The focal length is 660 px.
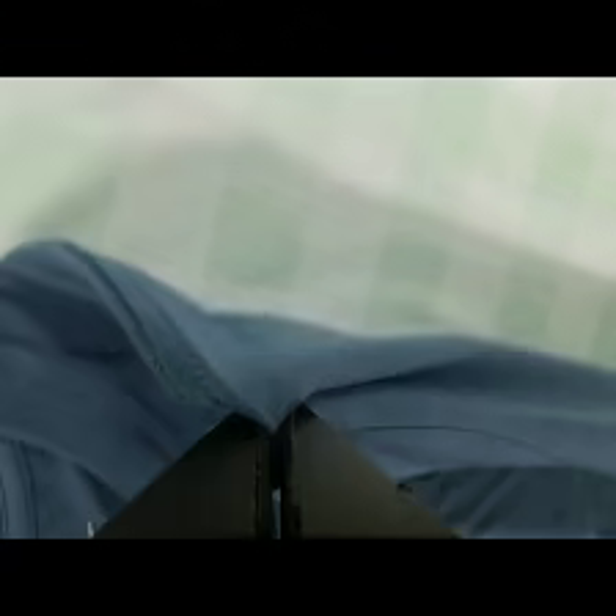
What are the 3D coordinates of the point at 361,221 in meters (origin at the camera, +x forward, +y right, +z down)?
(0.280, 0.031, -0.041)

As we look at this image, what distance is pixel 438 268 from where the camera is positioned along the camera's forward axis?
11.95 inches

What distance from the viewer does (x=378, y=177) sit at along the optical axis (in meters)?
0.28

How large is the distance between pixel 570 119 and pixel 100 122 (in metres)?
0.23

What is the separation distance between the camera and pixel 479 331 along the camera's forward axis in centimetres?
32.2

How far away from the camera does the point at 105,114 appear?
22.4cm

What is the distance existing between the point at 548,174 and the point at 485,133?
0.05 metres

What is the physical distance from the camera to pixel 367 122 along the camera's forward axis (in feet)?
0.90

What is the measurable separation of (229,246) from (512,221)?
0.490 feet

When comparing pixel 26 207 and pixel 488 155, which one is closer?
pixel 26 207

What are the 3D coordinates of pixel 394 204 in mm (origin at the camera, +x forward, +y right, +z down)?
(286, 46, -49)

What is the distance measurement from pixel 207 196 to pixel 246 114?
0.04 m

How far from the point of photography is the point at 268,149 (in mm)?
254

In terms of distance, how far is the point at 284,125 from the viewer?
0.26 meters

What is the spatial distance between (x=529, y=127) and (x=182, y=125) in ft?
0.57

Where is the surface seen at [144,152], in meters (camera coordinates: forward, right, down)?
(0.232, -0.050, -0.058)

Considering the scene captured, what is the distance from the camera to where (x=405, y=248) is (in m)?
0.29

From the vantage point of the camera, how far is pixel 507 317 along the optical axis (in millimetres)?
331

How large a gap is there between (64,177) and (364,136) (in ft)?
0.40
